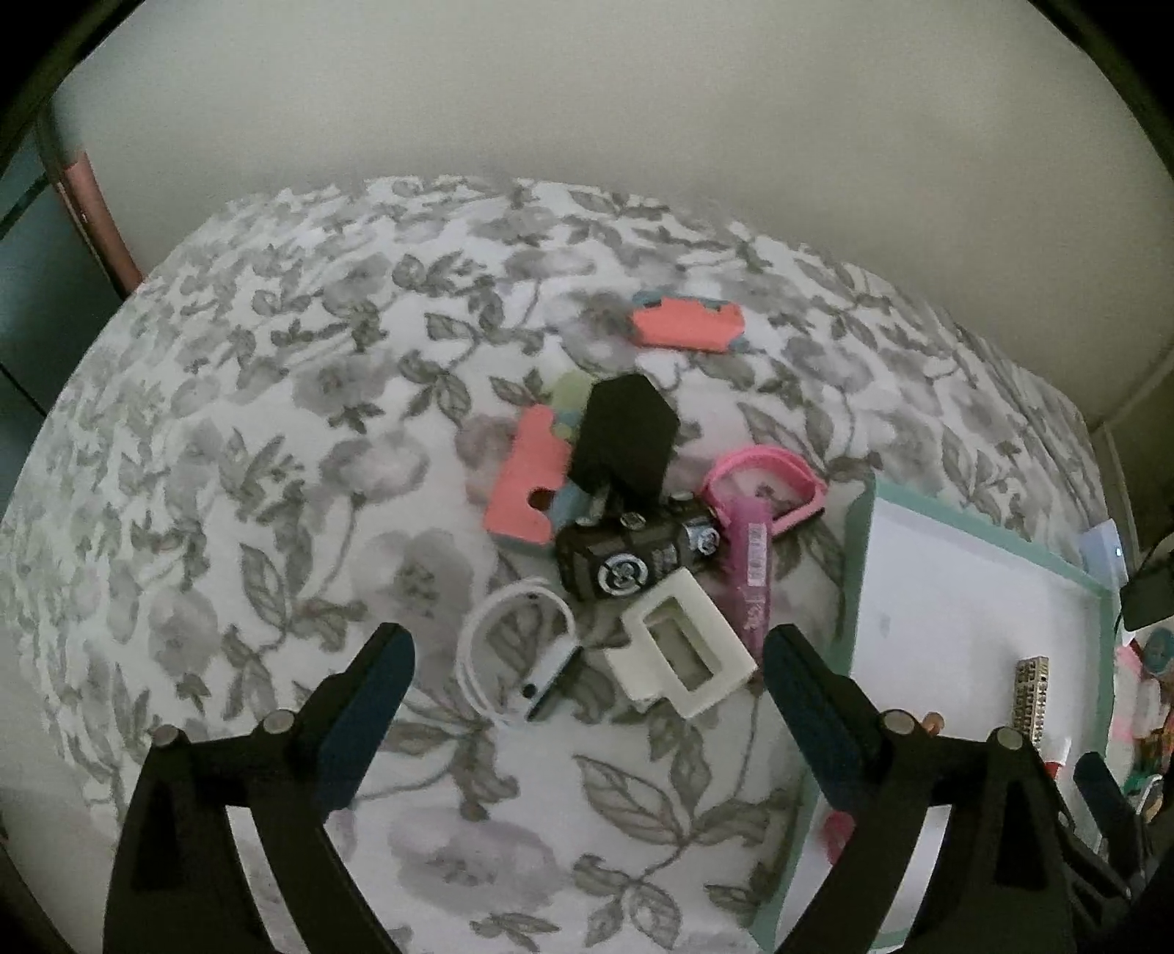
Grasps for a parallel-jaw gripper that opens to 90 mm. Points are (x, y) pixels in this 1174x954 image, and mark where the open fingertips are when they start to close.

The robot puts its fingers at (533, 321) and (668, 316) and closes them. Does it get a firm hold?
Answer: No

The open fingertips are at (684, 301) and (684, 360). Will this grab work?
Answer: Yes

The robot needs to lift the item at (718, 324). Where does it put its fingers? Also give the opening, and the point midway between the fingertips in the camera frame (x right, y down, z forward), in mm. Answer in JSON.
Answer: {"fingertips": [[617, 327], [747, 332]], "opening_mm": 86, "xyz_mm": [63, -111, 265]}

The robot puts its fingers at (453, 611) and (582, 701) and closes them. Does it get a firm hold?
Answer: Yes

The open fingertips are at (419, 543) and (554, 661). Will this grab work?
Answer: No

